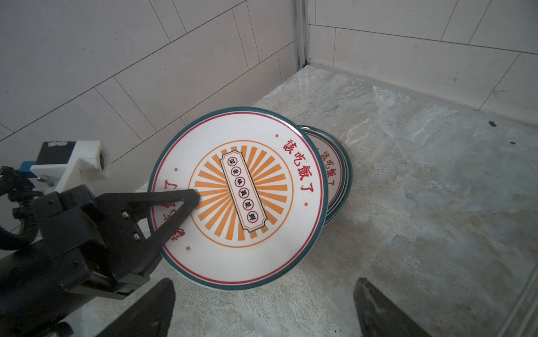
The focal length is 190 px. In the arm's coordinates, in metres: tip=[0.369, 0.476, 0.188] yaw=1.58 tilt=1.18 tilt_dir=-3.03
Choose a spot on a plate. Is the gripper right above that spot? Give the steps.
Plate: pixel (241, 155)
Where the gripper would land: (291, 323)
Error right in the picture ~ -0.026 m
Error up in the picture ~ 0.137 m
Picture right, in the arm's axes = (cos(yaw), sin(yaw)) = (cos(1.58), sin(1.58)) = (-0.009, 1.000)
Picture up, in the arm's axes = (-sin(yaw), cos(yaw)) = (-1.000, -0.009)
Move = error right * picture right + error up * picture up = -0.026 * (-0.009, 1.000) + 0.137 * (-1.000, -0.009) = (-0.137, -0.027) m
New position = tip + move = (0.369, 0.476) + (-0.137, -0.027) = (0.232, 0.449) m
Distance to move = sqrt((-0.137)**2 + (-0.027)**2) = 0.140 m
Lined up (within 0.02 m)? 0.140 >= 0.02, so no
